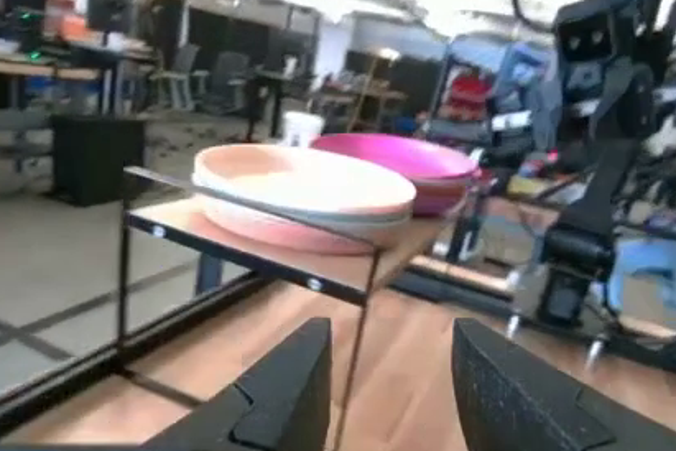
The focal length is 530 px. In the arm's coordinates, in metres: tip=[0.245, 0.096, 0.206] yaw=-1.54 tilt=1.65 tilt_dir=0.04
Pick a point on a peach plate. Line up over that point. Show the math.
Peach plate: at (305, 180)
Spot straight below the gripper: below the image
Offset right in the image ≈ -0.046 m
Offset up in the image ≈ 0.379 m
Image right, in the arm's axes = (cos(yaw), sin(yaw)) = (cos(-1.54), sin(-1.54)) = (0.031, -1.000)
Image up, in the arm's axes = (-sin(yaw), cos(yaw)) = (1.000, 0.031)
Move = offset right × image right + offset up × image up = -0.046 × (0.031, -1.000) + 0.379 × (1.000, 0.031) = (0.378, 0.058) m
Goal = tip + move = (0.245, 0.096) + (0.378, 0.058) = (0.623, 0.154) m
Length of the move = √(0.378² + 0.058²) = 0.382 m
Lined up already (within 0.02 m)? 0.382 ≥ 0.02, so no
